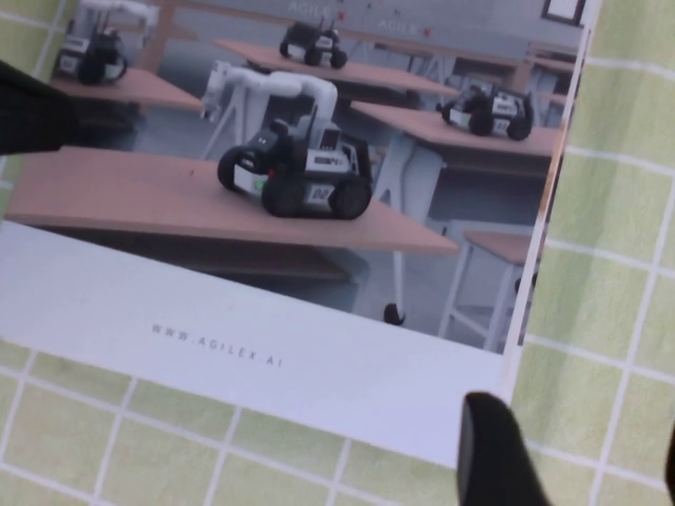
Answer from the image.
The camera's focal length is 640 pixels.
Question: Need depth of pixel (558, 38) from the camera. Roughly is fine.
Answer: Somewhere near 266mm.

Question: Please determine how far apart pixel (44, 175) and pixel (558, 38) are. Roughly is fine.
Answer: Straight line: 222mm.

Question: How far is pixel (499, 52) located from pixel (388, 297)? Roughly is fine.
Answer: Straight line: 112mm.

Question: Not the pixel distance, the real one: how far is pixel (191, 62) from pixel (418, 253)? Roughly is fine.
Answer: Just about 126mm.

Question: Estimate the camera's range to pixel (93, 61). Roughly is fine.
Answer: Around 278mm.

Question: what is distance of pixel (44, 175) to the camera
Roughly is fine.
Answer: It's about 273mm away.

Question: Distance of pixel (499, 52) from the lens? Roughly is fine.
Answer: The camera is 266mm from pixel (499, 52).

